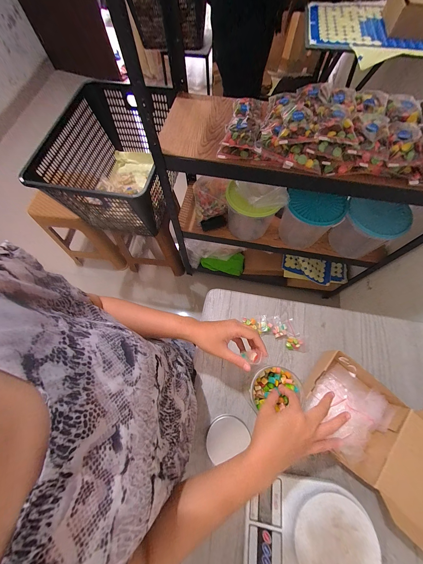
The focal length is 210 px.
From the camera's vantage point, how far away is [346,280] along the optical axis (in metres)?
1.13

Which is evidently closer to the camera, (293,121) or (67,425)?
(67,425)

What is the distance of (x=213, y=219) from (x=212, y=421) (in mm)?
791

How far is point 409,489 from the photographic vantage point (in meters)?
0.36

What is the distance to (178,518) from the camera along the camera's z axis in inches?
10.45

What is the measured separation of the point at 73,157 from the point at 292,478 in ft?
3.98

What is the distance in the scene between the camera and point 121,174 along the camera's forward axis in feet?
3.54

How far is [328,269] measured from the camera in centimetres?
116.6

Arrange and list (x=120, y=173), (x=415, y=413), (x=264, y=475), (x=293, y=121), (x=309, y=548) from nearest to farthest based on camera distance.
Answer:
1. (x=264, y=475)
2. (x=309, y=548)
3. (x=415, y=413)
4. (x=293, y=121)
5. (x=120, y=173)

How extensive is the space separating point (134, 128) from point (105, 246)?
67.4 centimetres

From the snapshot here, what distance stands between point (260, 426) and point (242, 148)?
0.64 meters

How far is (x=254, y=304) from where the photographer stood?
0.54 m

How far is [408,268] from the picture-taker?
82.0cm

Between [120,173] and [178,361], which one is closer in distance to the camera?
[178,361]

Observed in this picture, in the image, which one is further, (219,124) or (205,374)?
(219,124)

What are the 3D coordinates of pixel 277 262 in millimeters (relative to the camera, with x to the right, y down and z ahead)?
(377, -110, 1207)

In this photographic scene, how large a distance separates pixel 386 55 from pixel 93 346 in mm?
1276

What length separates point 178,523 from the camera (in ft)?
0.86

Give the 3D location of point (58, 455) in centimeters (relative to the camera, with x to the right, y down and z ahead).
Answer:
(-12.0, 13.6, 16.6)

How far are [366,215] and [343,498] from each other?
0.76 m

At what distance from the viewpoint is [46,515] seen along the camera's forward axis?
15.5 cm

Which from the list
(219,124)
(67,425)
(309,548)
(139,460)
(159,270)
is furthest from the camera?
(159,270)

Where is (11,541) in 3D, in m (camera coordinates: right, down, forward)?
(-0.132, 0.171, 0.139)
